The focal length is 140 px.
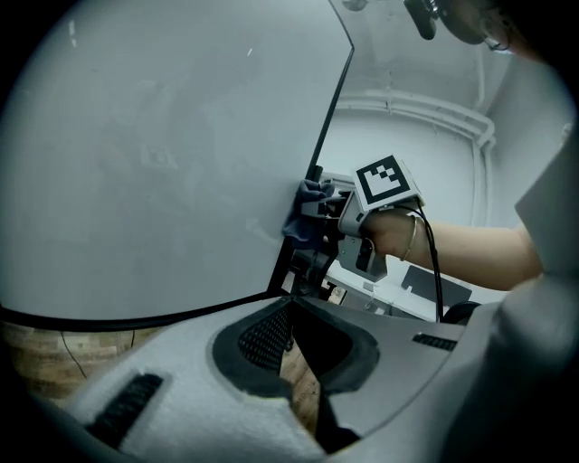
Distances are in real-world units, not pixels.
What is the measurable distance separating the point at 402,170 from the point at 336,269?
103.5 cm

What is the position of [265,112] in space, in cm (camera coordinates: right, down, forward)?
(-3.6, -17.5, 15.8)

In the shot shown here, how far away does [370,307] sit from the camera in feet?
2.681

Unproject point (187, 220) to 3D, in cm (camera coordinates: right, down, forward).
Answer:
(-12.2, -1.5, 14.0)

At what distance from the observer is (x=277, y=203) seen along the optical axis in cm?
25.0

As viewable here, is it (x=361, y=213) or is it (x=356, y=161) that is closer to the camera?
(x=361, y=213)

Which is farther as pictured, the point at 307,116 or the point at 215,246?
the point at 307,116

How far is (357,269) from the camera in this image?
179mm

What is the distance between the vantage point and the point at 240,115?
13.5cm

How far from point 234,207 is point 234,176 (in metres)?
0.043

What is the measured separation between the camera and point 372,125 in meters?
1.429

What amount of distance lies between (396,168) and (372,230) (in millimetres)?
85

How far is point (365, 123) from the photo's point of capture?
4.863 ft

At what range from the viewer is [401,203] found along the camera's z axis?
0.467 feet

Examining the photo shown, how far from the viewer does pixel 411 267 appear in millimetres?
1034

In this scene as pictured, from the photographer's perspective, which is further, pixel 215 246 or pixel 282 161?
pixel 282 161

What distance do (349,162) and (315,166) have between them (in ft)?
5.596

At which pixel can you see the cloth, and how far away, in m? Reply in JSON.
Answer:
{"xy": [302, 220], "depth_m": 0.246}
